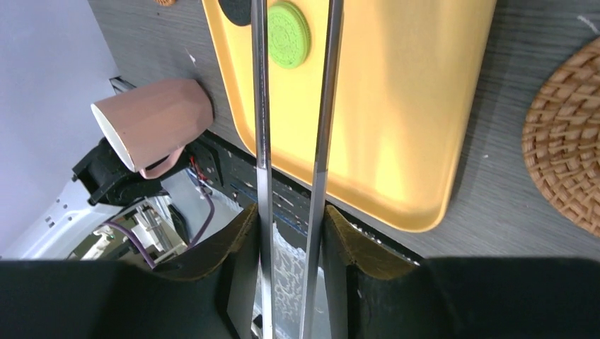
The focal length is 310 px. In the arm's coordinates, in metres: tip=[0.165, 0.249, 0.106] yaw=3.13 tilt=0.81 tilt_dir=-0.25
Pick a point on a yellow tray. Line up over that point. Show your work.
Yellow tray: pixel (413, 42)
Where the gripper would land: (393, 136)
Gap right in the picture ≈ -0.001 m
Gap up in the picture ≈ 0.060 m
Picture right, in the arm's axes = (cos(yaw), sin(yaw)) = (cos(3.13), sin(3.13)) = (-1.000, 0.012)
Picture up, in the arm's axes = (-sin(yaw), cos(yaw)) = (-0.012, -1.000)
Move = gap right · picture right + gap up · picture up = -0.001 · (-1.000, 0.012) + 0.060 · (-0.012, -1.000) = (0.000, -0.060) m
Target = tip + move = (0.165, 0.249) + (0.000, -0.060) = (0.165, 0.189) m
Length of the move = √(0.000² + (-0.060)²) = 0.060 m
Lined up before moving (within 0.02 m)? 0.060 ≥ 0.02, so no
